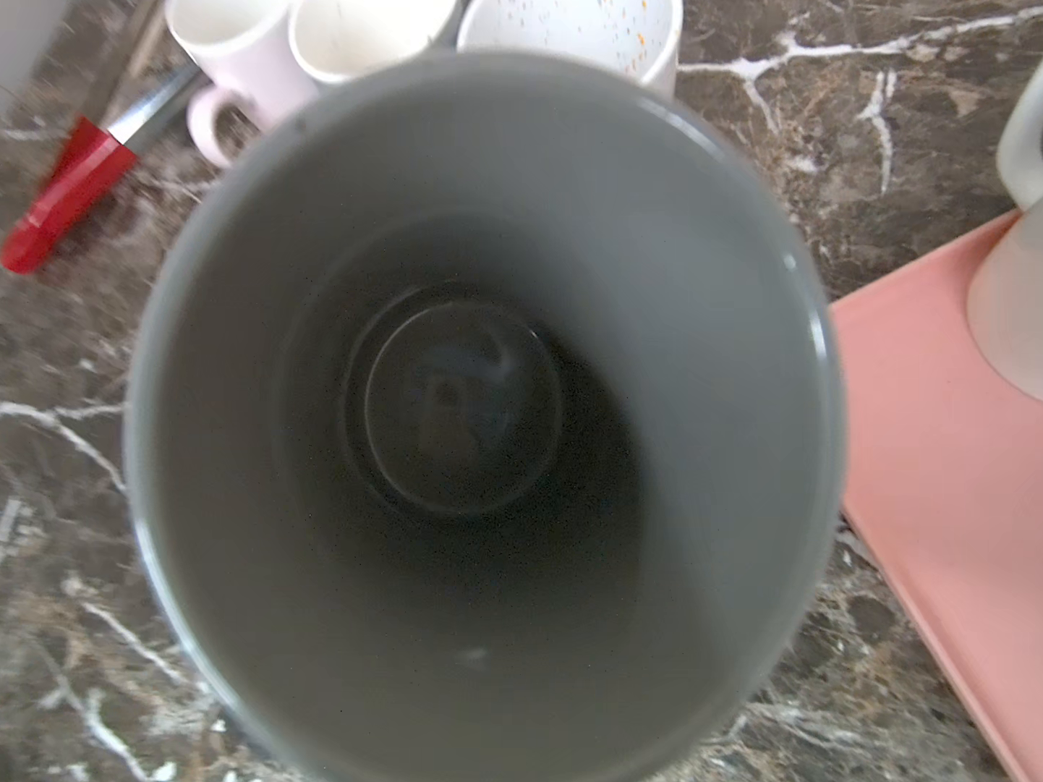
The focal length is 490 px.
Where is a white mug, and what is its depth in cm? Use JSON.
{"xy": [230, 1], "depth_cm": 25.9}
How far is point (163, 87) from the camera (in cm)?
36.0
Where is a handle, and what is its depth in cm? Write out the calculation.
Pixel: (90, 167)
Endpoints: (1, 262), (112, 137)
Size in the image = sqrt((112 - 1)**2 + (262 - 137)**2) = 167 px
True size ~ 11.8 cm
Depth = focal length * true size / size in the image = 490 * 11.8 / 167 = 34.6 cm
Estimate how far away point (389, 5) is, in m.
0.227
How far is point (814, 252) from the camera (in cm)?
24.1
